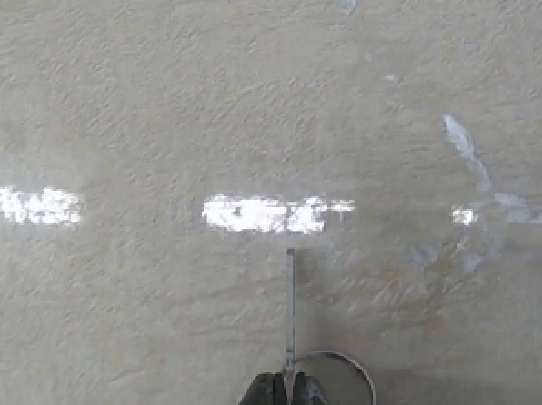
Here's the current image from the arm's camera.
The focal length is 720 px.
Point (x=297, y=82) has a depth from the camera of 16 cm.
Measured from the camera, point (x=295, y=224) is 16 cm away.
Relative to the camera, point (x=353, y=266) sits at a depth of 16 cm.
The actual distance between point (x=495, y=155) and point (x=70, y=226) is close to 10 cm.
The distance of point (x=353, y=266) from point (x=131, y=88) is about 6 cm.
